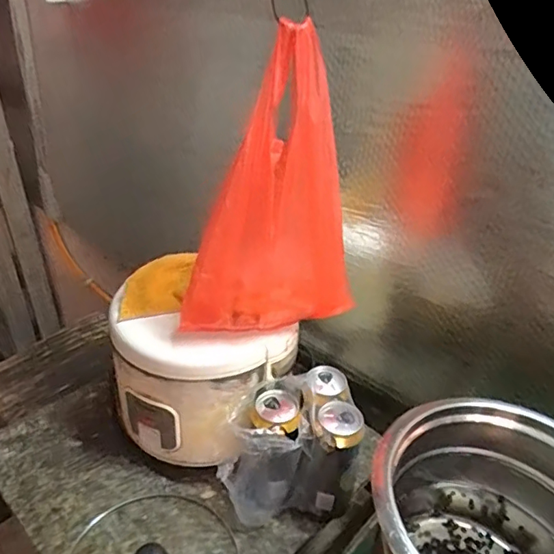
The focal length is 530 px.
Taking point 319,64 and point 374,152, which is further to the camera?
point 374,152

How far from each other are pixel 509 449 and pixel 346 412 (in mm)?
189

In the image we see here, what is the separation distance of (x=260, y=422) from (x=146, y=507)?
0.215 metres

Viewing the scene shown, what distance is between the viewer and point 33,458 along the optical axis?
77.7cm

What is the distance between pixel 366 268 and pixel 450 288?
13.9cm

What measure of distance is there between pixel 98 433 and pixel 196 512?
213 millimetres

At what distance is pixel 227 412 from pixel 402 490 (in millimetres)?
241

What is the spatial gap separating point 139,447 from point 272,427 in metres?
0.242

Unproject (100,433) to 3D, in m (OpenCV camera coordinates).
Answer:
(-0.275, 0.245, 0.819)

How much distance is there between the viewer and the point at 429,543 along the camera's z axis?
64.0 cm

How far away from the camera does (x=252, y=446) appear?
0.644 meters

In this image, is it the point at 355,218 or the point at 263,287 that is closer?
the point at 263,287

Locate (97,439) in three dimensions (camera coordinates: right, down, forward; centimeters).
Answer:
(-27.7, 25.1, 81.1)

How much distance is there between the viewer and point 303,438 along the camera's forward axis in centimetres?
64.6

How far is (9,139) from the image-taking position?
1.374 metres

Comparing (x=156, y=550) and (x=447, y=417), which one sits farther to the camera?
(x=156, y=550)

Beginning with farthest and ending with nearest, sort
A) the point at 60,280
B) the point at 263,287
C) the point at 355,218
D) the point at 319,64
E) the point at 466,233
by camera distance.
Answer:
1. the point at 60,280
2. the point at 355,218
3. the point at 466,233
4. the point at 263,287
5. the point at 319,64

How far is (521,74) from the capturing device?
1.902 feet

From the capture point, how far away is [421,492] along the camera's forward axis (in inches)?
25.86

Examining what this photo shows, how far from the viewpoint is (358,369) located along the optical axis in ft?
3.044

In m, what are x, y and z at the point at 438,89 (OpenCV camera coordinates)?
(0.201, -0.233, 0.654)

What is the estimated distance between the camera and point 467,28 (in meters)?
0.602

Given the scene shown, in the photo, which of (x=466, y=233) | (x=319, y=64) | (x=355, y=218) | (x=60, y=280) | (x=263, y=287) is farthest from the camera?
(x=60, y=280)
